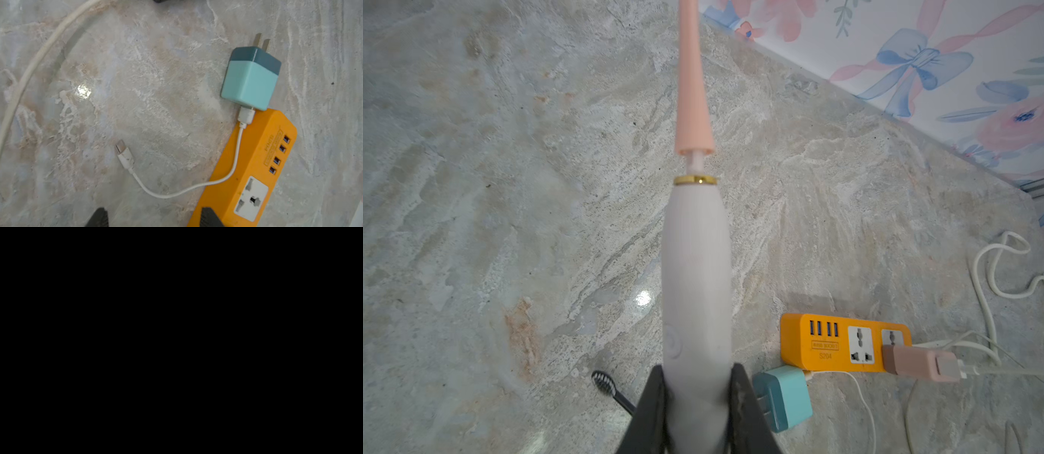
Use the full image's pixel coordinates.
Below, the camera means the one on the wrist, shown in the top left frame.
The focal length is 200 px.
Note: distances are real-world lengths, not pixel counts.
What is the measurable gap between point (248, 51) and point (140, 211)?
6.16 inches

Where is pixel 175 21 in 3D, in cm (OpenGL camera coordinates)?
(-0.6, 6.7, -15.6)

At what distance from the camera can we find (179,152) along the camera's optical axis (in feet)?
0.60

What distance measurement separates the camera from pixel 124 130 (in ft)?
0.49

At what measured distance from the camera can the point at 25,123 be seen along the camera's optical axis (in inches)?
4.46

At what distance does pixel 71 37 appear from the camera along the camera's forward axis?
11.9 cm

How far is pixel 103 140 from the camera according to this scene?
0.466 feet

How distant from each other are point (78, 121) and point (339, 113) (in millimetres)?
367

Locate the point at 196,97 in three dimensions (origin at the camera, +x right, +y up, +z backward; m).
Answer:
(0.012, 0.013, -0.182)

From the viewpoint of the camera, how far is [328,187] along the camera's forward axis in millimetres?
360

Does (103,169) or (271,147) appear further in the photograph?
(271,147)

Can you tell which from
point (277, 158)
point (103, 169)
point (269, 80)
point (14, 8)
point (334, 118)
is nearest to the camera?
point (14, 8)

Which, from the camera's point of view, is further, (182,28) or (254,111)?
(254,111)

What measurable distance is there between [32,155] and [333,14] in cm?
35.8

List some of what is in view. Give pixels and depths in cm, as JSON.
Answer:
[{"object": "teal charger", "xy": [251, 77], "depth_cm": 17.7}, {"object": "orange power strip", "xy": [249, 172], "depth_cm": 18.9}, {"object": "loose USB-C plug", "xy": [124, 155], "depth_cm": 14.9}]

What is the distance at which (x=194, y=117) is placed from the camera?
0.605 feet

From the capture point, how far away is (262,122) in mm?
195

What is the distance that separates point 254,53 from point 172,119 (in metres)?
0.09
